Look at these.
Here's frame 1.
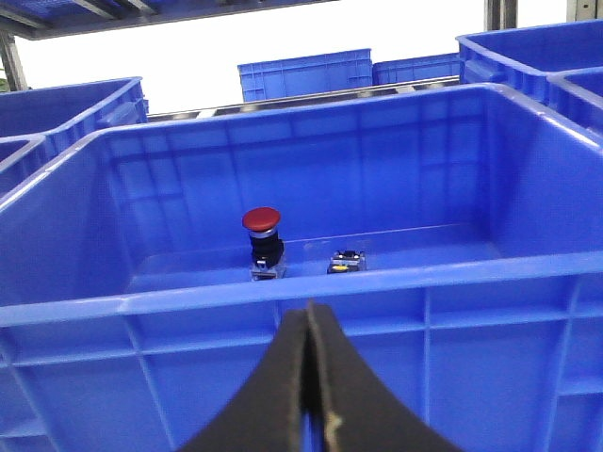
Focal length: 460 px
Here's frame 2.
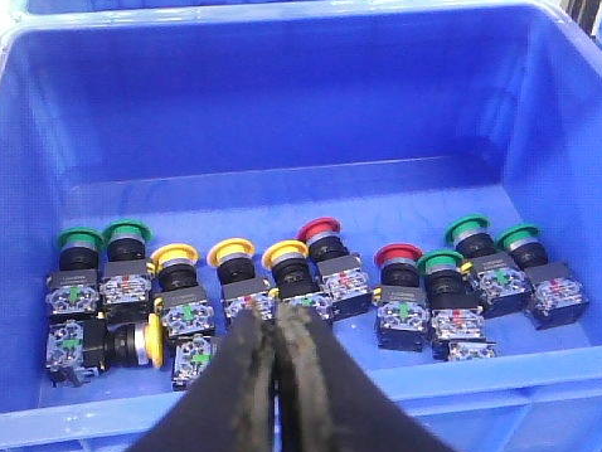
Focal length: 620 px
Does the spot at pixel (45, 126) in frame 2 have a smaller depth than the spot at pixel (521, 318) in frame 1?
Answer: No.
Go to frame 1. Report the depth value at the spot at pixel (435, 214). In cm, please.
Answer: 52
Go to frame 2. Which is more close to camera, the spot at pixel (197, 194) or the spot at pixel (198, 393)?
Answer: spot at pixel (198, 393)
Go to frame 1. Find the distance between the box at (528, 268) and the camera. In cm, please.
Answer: 19
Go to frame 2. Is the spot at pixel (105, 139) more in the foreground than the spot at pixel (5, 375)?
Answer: No.
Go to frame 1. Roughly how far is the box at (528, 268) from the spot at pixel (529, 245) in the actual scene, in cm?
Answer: 23
